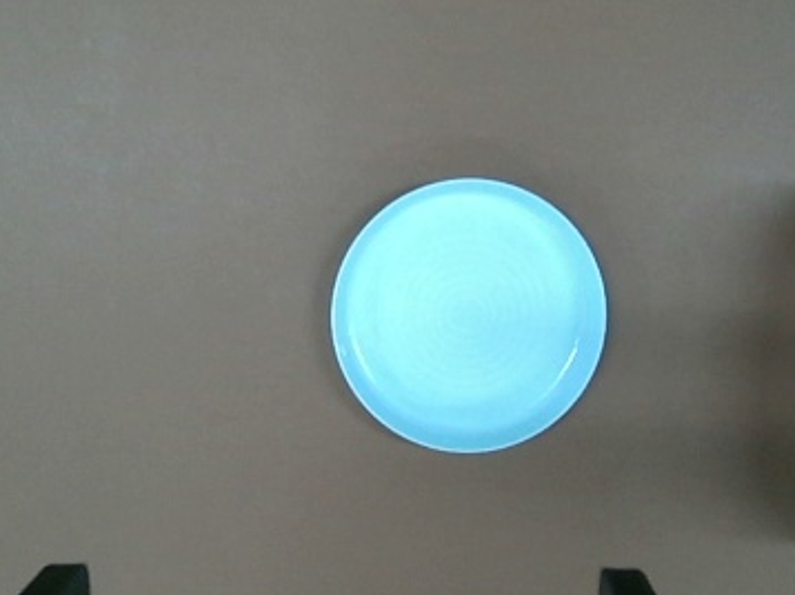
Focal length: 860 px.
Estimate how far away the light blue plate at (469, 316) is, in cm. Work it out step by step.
True size ~ 18.7 cm
Edges: (331, 315), (607, 315)
Apparent size = 607 - 331 = 276 px
Distance from the camera = focal length * true size / apparent size = 860 * 18.7 / 276 = 58.3 cm
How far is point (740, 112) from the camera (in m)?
0.596
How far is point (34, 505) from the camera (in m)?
0.600
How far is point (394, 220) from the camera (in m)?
0.582
